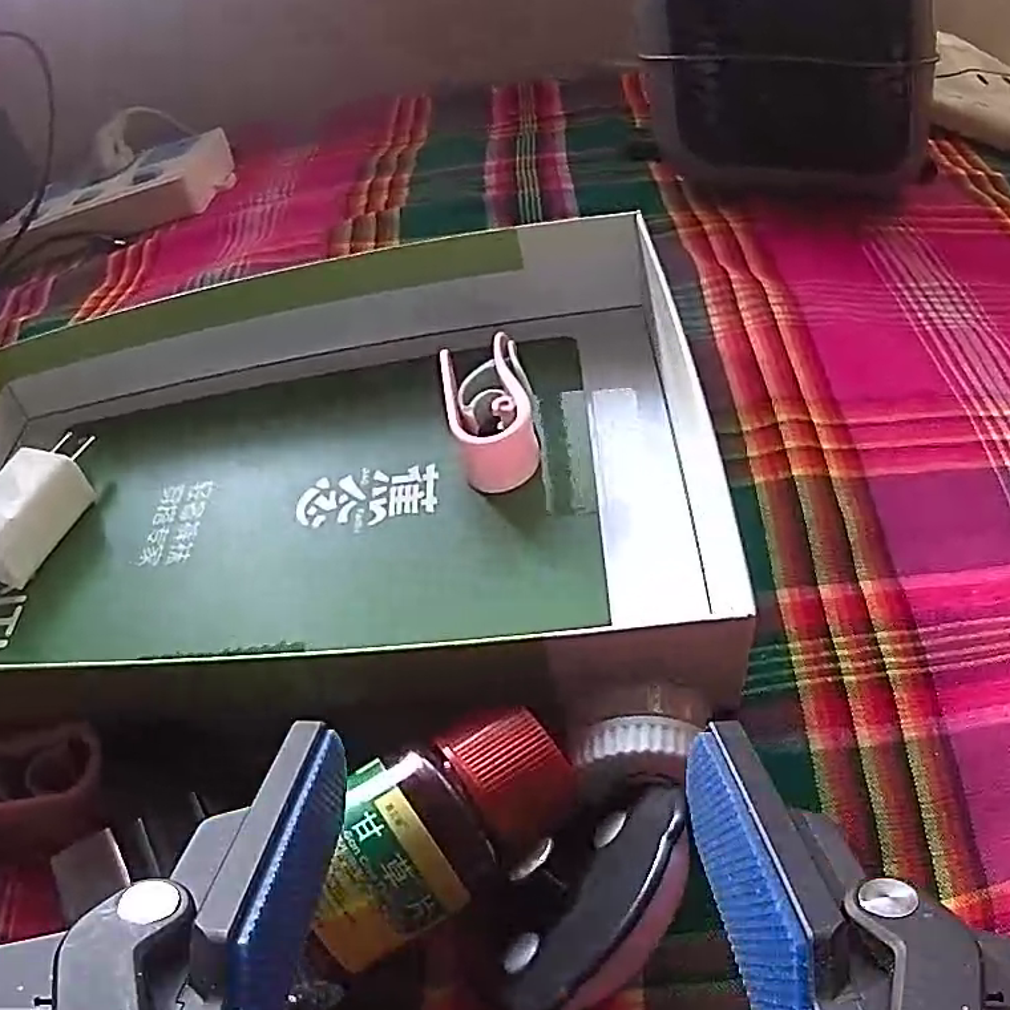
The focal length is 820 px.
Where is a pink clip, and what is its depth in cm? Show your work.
Location: (495, 427)
Opposite edges: (449, 429), (533, 404)
Apparent size = √((533 − 449)² + (429 − 404)²) = 88 px
Actual size ≈ 2.4 cm
Distance = focal length × actual size / apparent size = 820 × 2.4 / 88 = 22.4 cm
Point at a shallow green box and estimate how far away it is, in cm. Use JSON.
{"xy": [275, 675], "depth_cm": 14.9}
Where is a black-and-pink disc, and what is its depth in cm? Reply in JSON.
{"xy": [600, 899], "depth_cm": 12.1}
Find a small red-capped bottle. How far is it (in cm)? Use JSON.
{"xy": [428, 839], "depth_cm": 12.5}
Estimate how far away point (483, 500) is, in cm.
21.3
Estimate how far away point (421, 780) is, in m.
0.13
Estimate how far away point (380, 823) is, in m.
0.13
